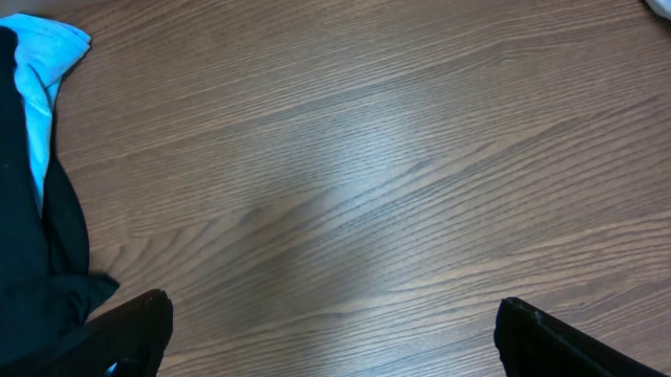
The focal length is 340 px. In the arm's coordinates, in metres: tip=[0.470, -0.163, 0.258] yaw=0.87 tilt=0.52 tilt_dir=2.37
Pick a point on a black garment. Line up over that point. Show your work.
Black garment: pixel (52, 293)
Going straight down, the gripper lands at: (326, 237)
Offset right in the image ≈ -0.256 m
Offset up in the image ≈ -0.053 m
Image right, in the arm's axes = (cos(yaw), sin(yaw)) = (cos(0.87), sin(0.87)) = (0.645, 0.764)
Image up, in the arm's axes = (-sin(yaw), cos(yaw)) = (-0.764, 0.645)
Move = offset right * image right + offset up * image up = -0.256 * (0.645, 0.764) + (-0.053) * (-0.764, 0.645) = (-0.125, -0.230) m
New position = tip + move = (0.470, -0.163) + (-0.125, -0.230) = (0.345, -0.393) m
Length of the move = sqrt((-0.125)^2 + (-0.230)^2) = 0.262 m
Lined up already (within 0.02 m)? 0.262 >= 0.02, so no
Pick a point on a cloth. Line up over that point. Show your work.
Cloth: pixel (52, 47)
Going straight down, the gripper lands at: (326, 237)
Offset right in the image ≈ -0.282 m
Offset up in the image ≈ 0.192 m
Image right, in the arm's axes = (cos(yaw), sin(yaw)) = (cos(0.87), sin(0.87)) = (0.645, 0.764)
Image up, in the arm's axes = (-sin(yaw), cos(yaw)) = (-0.764, 0.645)
Move = offset right * image right + offset up * image up = -0.282 * (0.645, 0.764) + 0.192 * (-0.764, 0.645) = (-0.329, -0.092) m
New position = tip + move = (0.470, -0.163) + (-0.329, -0.092) = (0.141, -0.255) m
Length of the move = sqrt((-0.329)^2 + (-0.092)^2) = 0.342 m
Lined up already (within 0.02 m)? 0.342 >= 0.02, so no
